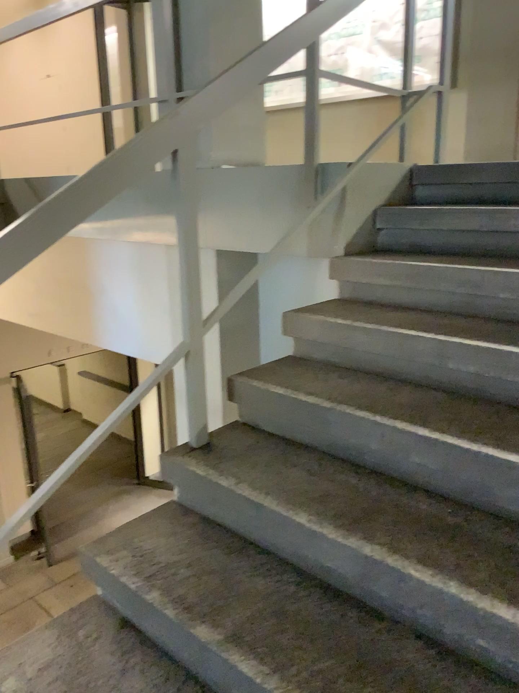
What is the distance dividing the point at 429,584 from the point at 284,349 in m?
1.93

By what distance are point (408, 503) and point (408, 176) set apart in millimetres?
1501

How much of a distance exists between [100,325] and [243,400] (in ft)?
8.13

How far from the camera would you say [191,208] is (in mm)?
1597

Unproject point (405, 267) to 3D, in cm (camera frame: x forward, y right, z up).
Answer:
(195, 50, 24)

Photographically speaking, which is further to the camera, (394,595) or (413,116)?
(413,116)

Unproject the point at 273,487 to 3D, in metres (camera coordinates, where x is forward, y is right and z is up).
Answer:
(1.48, 0.04, -0.38)

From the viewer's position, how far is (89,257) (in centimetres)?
394

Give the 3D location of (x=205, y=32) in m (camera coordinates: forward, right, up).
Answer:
(2.55, -0.23, 1.36)

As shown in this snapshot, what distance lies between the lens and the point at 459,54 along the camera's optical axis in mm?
2438

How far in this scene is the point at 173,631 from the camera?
4.25ft

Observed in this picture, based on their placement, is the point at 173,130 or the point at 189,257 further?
the point at 189,257

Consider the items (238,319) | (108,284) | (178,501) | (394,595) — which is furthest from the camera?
(108,284)

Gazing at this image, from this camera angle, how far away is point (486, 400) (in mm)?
1563

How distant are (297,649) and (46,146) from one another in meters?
3.14

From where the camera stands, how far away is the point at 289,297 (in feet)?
9.28

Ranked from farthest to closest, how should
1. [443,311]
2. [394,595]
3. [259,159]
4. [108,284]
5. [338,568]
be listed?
[108,284]
[259,159]
[443,311]
[338,568]
[394,595]

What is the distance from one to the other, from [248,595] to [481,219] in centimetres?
157

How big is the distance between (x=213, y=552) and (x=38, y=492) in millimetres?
465

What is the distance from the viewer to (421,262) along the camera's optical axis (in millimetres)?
1953

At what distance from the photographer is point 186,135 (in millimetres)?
1497

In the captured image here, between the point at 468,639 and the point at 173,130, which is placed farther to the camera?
the point at 173,130

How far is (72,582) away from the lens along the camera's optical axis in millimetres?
1627
